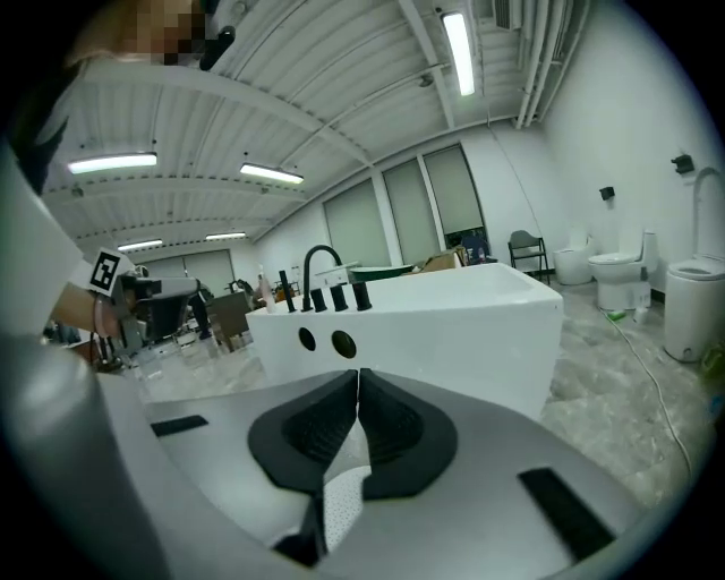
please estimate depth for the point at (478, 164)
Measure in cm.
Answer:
About 223 centimeters
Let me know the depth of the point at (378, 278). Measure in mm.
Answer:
About 3024 millimeters
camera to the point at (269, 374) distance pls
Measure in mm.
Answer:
About 1073 millimeters
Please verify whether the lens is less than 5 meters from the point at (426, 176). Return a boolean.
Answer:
True
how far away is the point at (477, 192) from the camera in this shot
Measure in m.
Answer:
About 2.39 meters
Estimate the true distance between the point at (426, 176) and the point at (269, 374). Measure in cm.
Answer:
About 368 centimeters
